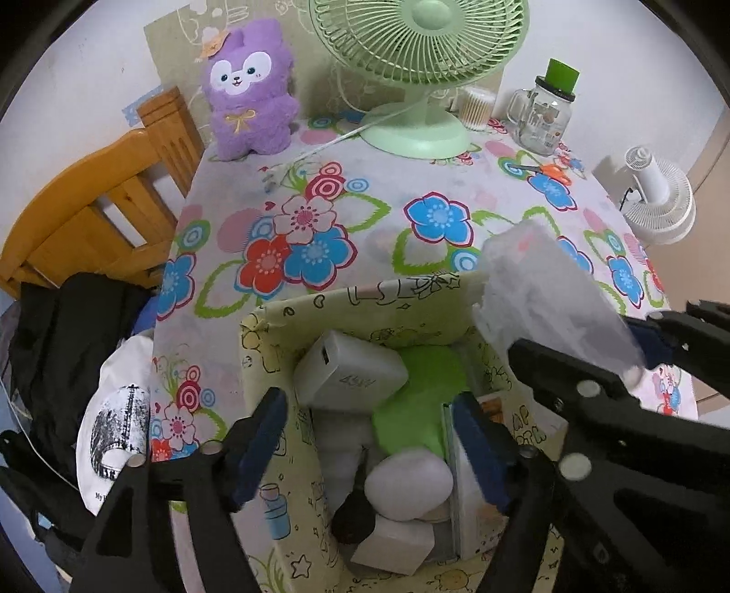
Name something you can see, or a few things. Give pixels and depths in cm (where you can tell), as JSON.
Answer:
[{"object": "white charger block", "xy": [351, 377], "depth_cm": 15.2}, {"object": "desk", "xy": [393, 192], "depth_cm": 30.6}, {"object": "fabric storage box", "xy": [274, 329], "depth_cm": 14.0}, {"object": "green fan", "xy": [420, 55]}]

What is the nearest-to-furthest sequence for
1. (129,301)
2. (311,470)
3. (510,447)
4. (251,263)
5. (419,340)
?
(510,447) → (311,470) → (419,340) → (251,263) → (129,301)

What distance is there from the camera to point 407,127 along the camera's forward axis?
335mm

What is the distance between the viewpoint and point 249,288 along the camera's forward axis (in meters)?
0.25

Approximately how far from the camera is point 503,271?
0.10 meters

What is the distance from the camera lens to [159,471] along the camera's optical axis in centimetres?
5.7

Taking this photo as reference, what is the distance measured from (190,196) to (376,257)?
29.4 cm

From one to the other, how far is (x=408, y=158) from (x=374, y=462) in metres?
0.36

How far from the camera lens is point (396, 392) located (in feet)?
0.63

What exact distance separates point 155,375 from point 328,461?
0.19 metres

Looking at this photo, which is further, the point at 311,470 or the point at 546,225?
the point at 546,225

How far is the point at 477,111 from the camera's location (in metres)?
0.35

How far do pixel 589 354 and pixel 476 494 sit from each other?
0.12 meters

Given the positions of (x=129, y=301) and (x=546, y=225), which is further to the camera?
(x=129, y=301)

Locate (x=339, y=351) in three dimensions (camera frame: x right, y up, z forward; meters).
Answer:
(-0.015, -0.017, 0.147)

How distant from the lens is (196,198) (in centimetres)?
31.4

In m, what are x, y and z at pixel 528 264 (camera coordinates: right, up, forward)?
(0.062, 0.021, 0.094)

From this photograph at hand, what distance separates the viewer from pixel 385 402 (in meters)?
0.19
